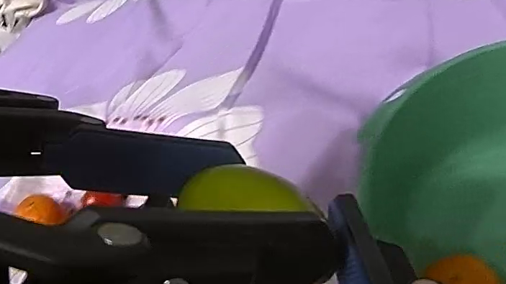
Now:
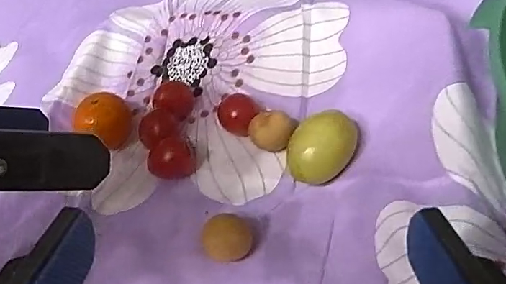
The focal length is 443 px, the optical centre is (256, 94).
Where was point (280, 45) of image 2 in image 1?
hidden
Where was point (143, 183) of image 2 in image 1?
hidden
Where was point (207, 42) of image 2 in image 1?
hidden
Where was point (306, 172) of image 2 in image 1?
out of view
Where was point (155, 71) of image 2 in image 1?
hidden
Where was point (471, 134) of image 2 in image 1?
hidden
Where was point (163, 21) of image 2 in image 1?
hidden
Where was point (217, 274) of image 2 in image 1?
out of view
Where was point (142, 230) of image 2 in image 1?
out of view
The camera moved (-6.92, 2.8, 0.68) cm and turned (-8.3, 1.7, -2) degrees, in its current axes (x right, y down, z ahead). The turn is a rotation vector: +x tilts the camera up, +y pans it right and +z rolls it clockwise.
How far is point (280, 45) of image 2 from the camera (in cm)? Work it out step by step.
In image 1: hidden, so can't triangulate
Estimated depth ~ 31.0 cm
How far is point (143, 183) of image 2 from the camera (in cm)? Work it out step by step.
In image 1: hidden, so can't triangulate
Estimated depth ~ 27.4 cm
